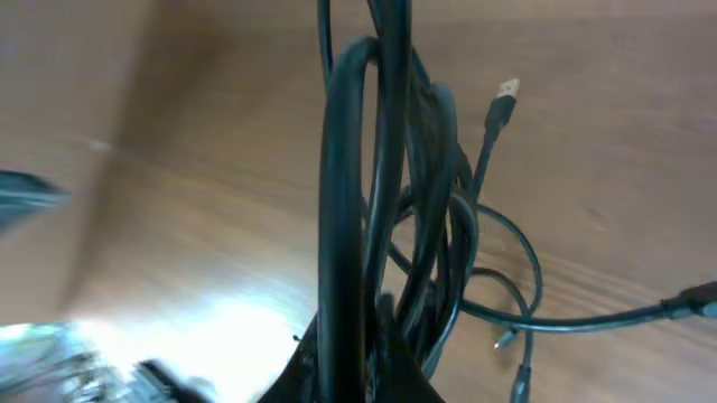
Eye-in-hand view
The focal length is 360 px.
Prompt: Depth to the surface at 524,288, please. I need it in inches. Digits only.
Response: 13.5

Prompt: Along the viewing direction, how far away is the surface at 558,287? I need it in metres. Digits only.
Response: 0.329

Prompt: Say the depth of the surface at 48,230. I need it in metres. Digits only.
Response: 0.759

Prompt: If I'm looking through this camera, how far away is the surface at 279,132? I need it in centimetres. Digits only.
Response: 54.1

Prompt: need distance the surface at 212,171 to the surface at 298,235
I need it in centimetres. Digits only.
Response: 22.2

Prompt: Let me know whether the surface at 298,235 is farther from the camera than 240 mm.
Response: yes

